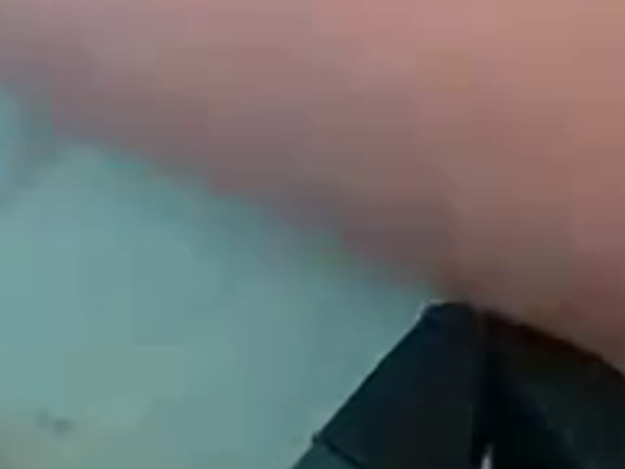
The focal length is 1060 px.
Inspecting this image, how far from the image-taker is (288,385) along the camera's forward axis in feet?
0.414

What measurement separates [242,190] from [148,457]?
4.3 cm

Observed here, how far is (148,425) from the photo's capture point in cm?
13.4

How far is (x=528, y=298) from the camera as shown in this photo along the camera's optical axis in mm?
113

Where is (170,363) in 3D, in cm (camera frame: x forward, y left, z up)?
(12.8, 1.7, -1.5)

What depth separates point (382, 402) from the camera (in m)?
0.080

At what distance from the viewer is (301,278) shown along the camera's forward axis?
0.387ft

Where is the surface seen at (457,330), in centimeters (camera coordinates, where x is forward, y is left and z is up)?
(9.6, -1.3, -0.9)

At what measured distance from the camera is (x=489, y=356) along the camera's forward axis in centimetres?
9.1

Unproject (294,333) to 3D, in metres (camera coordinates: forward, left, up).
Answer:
(0.122, 0.002, -0.011)

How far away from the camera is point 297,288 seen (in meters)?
0.118

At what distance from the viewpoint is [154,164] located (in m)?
0.113

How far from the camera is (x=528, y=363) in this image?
0.088 meters
